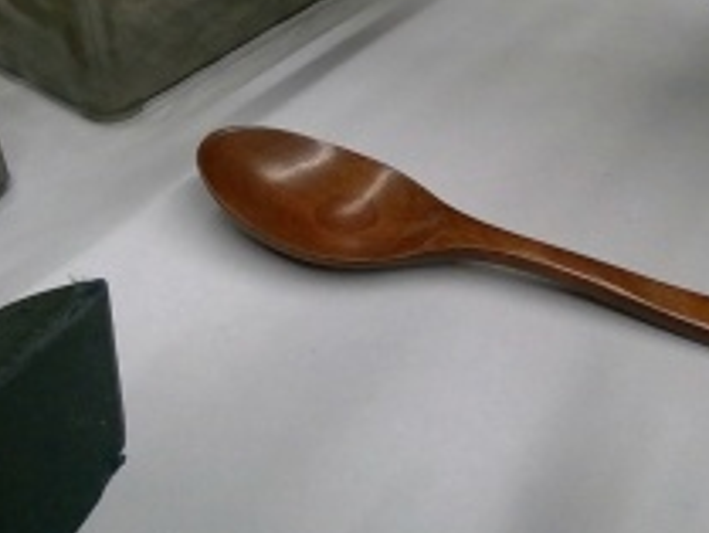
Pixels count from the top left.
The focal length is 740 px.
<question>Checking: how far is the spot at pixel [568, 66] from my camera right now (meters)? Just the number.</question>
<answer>0.277</answer>
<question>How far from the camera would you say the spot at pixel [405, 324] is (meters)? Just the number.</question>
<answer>0.185</answer>
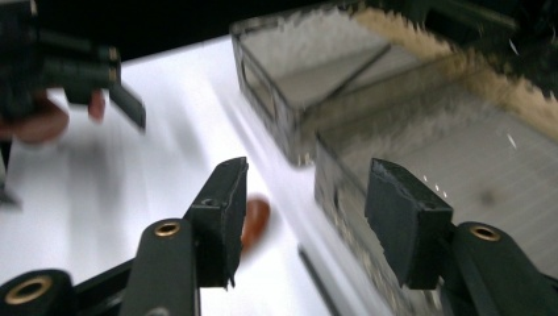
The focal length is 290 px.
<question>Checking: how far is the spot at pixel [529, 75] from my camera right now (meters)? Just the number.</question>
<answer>0.284</answer>
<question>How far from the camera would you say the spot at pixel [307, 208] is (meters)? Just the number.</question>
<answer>0.245</answer>
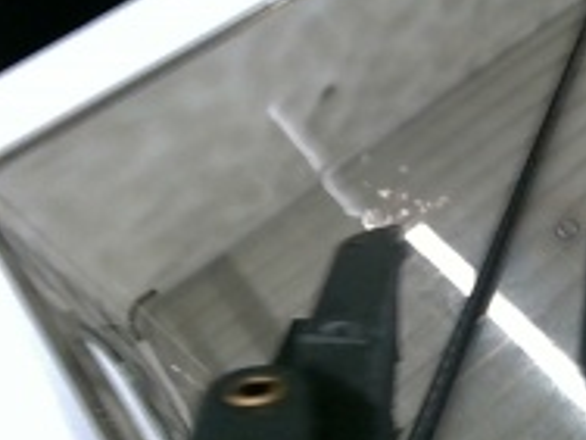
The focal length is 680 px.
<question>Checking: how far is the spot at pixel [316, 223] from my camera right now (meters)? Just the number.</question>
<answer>0.236</answer>
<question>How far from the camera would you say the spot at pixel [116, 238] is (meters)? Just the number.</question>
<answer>0.213</answer>
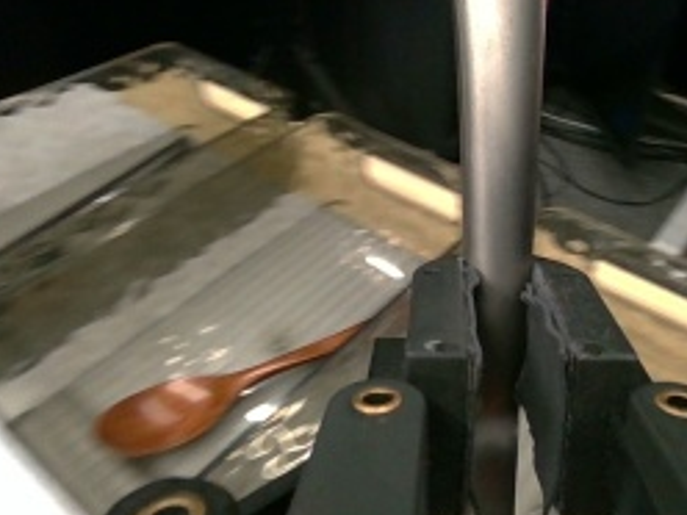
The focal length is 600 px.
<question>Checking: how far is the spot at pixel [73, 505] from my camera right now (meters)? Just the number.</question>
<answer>0.311</answer>
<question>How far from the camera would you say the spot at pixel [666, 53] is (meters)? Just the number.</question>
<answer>1.328</answer>
